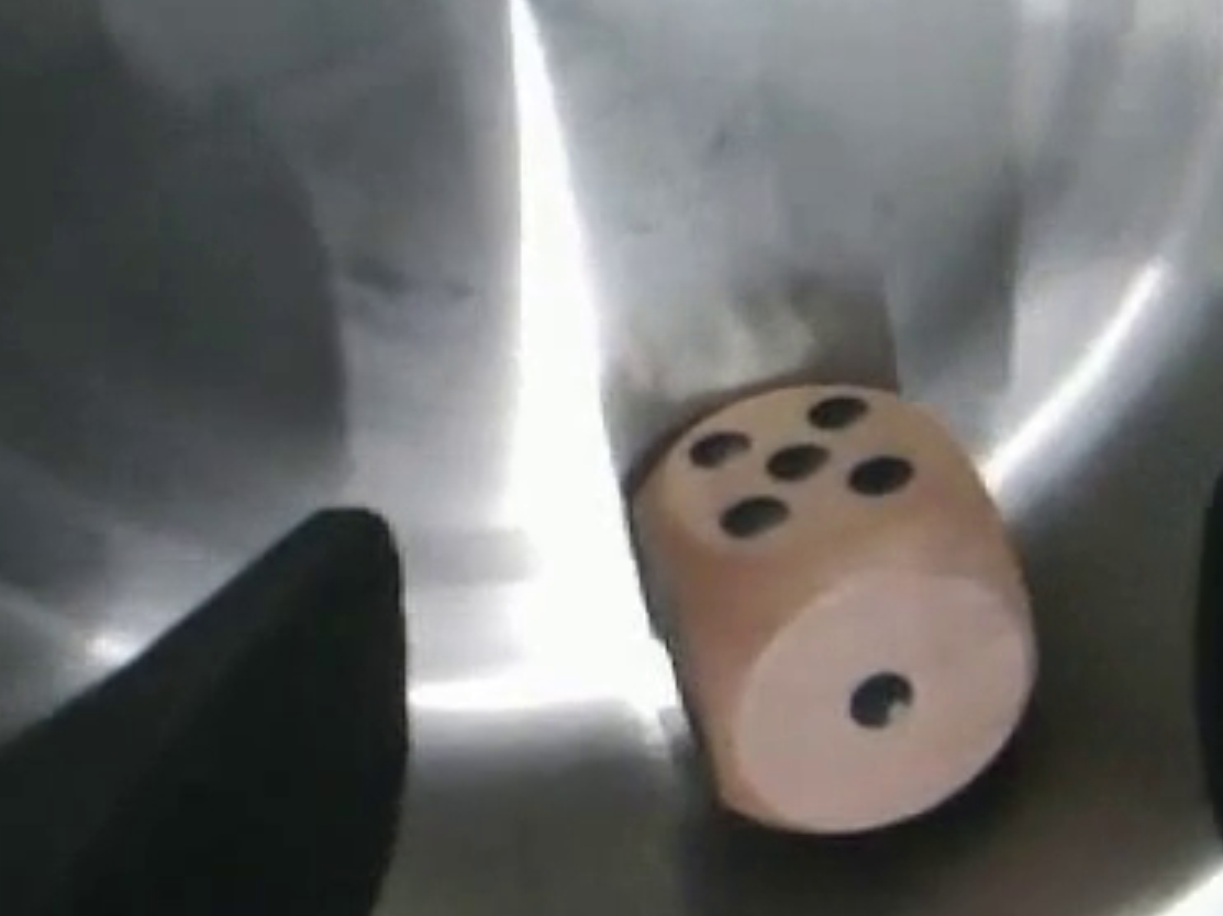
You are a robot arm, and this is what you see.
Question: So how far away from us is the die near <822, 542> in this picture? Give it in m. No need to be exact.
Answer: approximately 0.13 m

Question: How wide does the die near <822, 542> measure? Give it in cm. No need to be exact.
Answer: approximately 3 cm

